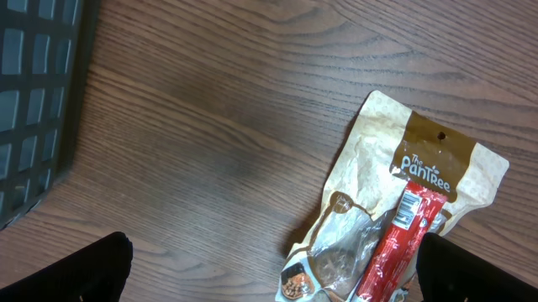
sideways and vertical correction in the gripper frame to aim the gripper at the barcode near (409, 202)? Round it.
13 cm right, 8 cm down

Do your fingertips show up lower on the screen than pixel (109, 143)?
Yes

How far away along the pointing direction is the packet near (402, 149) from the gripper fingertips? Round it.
15 cm

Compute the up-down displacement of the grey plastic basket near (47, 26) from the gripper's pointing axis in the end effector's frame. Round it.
7 cm up

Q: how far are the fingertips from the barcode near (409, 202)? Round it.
20 cm

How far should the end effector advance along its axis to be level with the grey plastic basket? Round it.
13 cm

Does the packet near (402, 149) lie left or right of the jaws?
Right

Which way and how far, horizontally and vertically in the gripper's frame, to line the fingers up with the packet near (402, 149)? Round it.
12 cm right, 4 cm down

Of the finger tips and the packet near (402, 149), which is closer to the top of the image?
The packet near (402, 149)

